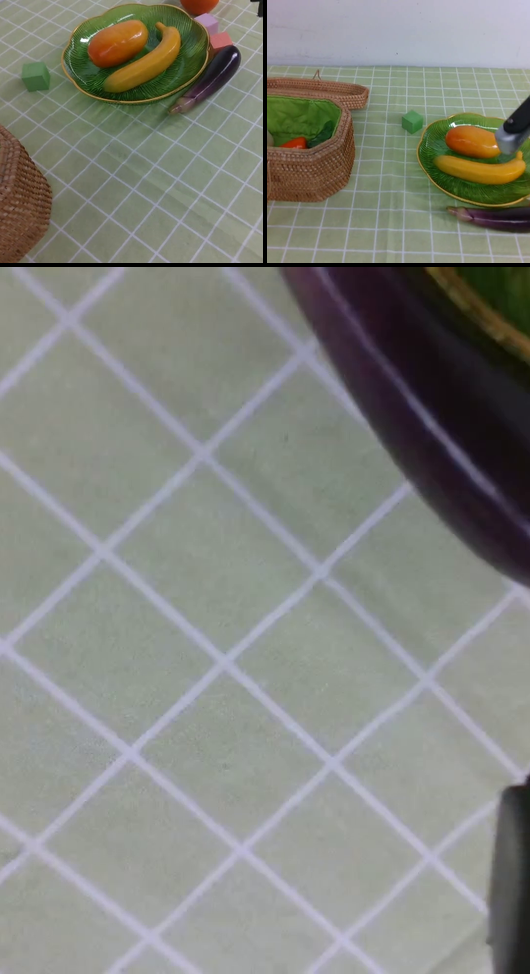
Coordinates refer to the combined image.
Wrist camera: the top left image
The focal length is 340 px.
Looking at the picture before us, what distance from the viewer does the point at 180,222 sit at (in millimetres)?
432

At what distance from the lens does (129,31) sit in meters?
0.572

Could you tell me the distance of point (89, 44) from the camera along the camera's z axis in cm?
58.9

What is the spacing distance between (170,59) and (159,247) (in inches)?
11.52

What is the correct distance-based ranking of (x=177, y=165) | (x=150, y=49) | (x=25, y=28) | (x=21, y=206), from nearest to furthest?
1. (x=21, y=206)
2. (x=177, y=165)
3. (x=150, y=49)
4. (x=25, y=28)

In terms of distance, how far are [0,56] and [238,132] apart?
1.580 ft

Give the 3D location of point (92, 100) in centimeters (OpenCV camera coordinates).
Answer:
(-6.5, -5.2, 58.9)

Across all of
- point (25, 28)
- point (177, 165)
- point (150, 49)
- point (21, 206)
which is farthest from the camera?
point (25, 28)

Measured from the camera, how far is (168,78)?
567mm

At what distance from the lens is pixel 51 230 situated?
450 mm

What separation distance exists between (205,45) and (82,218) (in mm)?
334

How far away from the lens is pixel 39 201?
0.422m

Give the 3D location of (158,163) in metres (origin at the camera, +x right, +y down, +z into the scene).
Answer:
(0.038, 0.047, 0.493)

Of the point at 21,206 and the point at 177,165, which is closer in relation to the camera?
the point at 21,206

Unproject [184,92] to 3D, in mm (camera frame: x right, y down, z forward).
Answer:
(86, -64, 550)

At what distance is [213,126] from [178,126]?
0.181 feet

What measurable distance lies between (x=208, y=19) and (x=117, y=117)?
239mm

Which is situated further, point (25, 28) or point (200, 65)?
point (25, 28)

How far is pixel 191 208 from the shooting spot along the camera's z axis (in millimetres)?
442

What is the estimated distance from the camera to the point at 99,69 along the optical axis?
60.1 cm

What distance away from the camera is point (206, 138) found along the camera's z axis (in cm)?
51.1

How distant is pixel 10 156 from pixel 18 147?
14 mm
